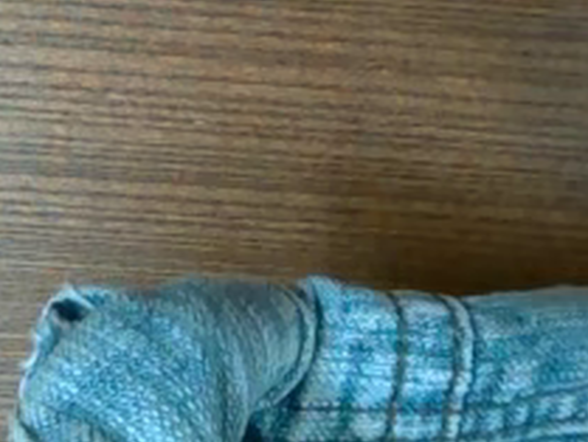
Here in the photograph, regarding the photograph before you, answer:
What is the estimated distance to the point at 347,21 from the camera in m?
0.19

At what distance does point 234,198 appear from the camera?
190 mm

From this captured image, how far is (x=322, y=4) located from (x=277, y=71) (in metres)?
0.02

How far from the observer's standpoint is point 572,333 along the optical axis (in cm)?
17.0

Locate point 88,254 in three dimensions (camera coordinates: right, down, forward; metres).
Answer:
(-0.043, 0.007, 0.188)

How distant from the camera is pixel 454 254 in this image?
0.644 ft

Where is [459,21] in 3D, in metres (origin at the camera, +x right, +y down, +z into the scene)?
(0.034, -0.041, 0.192)

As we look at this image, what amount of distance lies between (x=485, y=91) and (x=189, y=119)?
0.201 feet

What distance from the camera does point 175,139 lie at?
0.616ft

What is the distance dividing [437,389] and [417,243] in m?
0.04

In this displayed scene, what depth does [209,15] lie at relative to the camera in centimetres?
18.6

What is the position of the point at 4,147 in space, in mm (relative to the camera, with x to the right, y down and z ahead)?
(-60, -15, 184)

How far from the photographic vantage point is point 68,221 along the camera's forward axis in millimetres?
187

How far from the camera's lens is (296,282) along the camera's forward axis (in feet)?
0.63

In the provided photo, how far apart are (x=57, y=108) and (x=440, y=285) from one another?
0.287 feet

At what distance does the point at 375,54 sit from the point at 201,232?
0.169 ft

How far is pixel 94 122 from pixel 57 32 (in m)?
0.02

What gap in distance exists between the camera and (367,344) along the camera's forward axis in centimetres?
15.6
